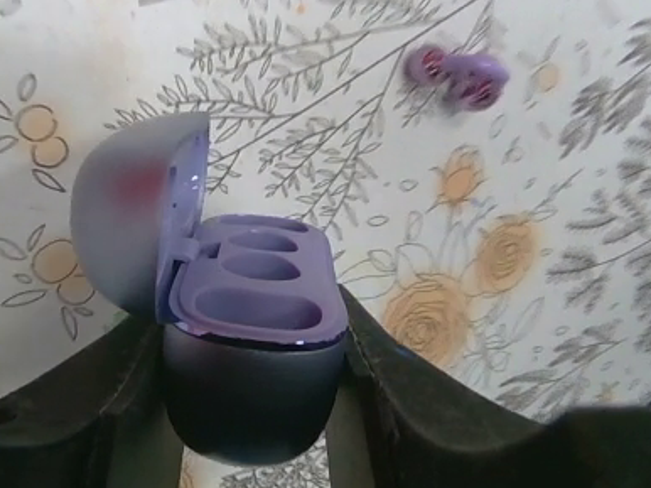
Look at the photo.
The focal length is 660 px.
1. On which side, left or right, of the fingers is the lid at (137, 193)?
left
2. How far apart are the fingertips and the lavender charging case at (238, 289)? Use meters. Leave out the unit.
0.050
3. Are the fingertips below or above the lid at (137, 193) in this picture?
below
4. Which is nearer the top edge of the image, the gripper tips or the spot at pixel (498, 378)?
the gripper tips
